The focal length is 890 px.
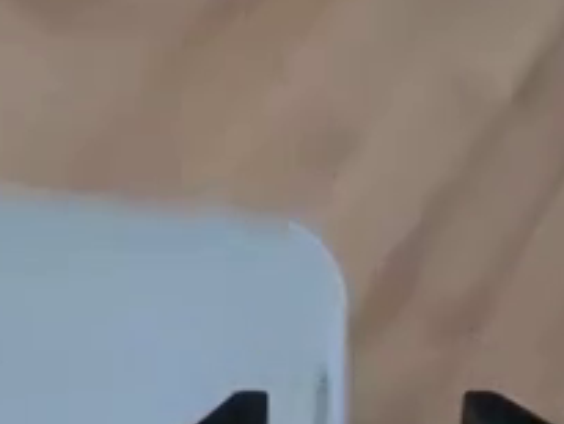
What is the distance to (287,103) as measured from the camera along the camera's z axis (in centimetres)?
43.1

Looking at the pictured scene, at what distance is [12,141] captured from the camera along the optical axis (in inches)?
15.52

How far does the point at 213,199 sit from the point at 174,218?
2.0 cm

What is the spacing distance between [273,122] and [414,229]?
0.272 ft

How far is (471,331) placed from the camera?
404mm

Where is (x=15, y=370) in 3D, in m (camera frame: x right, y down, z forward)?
(-0.107, 0.064, 0.355)

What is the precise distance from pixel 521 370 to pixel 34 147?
0.786ft

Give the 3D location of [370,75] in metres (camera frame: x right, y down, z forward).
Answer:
(0.044, -0.067, 0.447)

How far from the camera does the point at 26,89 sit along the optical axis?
40.6 cm

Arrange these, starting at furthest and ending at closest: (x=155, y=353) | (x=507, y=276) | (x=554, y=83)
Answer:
1. (x=554, y=83)
2. (x=507, y=276)
3. (x=155, y=353)

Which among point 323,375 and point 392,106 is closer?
point 323,375

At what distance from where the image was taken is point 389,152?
1.417 feet

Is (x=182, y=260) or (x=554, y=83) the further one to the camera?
(x=554, y=83)

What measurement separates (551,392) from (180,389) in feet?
0.554

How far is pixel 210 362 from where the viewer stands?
1.223ft

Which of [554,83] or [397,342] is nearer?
[397,342]

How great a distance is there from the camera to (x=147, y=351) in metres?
0.369

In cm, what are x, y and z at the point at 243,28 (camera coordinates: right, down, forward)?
(-1.9, -8.8, 44.2)

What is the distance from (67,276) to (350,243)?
12.7 cm

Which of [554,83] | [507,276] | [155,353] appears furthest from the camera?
[554,83]

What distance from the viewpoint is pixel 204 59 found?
0.431 meters

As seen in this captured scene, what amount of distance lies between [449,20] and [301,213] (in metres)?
0.141

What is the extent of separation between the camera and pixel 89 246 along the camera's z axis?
38.2cm
